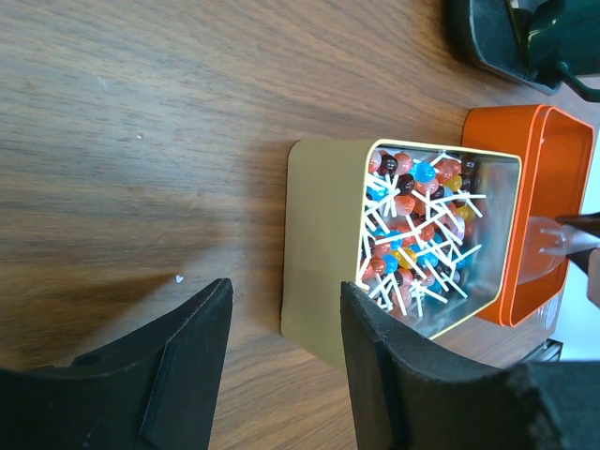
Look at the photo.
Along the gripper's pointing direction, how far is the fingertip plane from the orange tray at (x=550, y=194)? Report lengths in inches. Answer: 9.3in or so.
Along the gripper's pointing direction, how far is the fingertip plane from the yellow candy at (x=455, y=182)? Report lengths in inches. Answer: 4.6in or so.
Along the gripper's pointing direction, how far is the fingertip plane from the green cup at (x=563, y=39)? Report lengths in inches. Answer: 10.7in or so.
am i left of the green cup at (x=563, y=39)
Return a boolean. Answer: True
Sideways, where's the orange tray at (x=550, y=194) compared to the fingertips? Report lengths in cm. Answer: Best guess: 30.4cm to the right.
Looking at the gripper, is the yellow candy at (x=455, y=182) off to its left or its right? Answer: right
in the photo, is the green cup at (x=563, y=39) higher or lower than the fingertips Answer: The green cup at (x=563, y=39) is higher in the photo.
